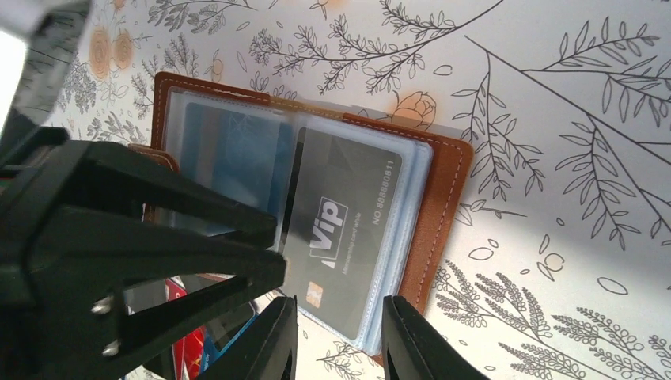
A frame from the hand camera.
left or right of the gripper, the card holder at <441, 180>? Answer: right
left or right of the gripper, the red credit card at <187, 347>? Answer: left
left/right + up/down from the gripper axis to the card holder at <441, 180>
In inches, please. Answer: 1.4 to the right, 0.8 up
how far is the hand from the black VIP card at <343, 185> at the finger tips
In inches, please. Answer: 2.5
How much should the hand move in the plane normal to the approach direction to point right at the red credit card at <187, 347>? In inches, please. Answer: 4.5 to the left, 5.5 down
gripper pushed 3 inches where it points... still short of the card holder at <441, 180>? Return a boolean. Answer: False
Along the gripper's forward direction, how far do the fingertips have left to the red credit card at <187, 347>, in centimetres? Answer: 10.2
